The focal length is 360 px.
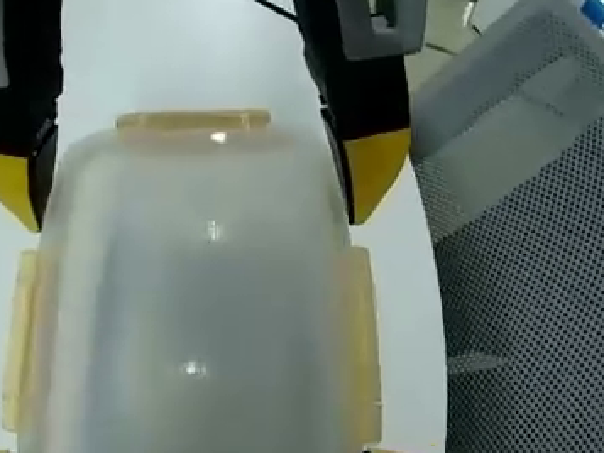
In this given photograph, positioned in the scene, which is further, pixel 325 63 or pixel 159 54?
pixel 159 54

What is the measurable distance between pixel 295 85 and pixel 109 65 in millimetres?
158

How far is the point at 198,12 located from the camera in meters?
0.309

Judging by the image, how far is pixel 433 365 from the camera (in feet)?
0.579

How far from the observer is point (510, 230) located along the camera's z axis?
0.221 meters

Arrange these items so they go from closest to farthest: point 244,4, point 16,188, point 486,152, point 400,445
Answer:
point 16,188
point 400,445
point 486,152
point 244,4

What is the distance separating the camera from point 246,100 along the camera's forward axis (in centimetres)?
24.6

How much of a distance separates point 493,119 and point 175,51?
25.4 cm

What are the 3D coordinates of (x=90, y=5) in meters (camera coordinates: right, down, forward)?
(-0.222, -0.282, 0.317)

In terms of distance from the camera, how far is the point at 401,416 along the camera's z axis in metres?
0.162

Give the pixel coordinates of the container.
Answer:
(190, 369)

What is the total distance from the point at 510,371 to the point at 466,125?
0.171 m

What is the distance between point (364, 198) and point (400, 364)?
10.4 centimetres

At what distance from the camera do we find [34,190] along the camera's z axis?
8.9 cm

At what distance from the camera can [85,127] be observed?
0.219 metres

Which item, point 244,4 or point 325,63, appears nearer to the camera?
point 325,63

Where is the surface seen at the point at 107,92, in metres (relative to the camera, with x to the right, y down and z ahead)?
(-0.143, -0.113, 0.238)

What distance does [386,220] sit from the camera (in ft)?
0.704
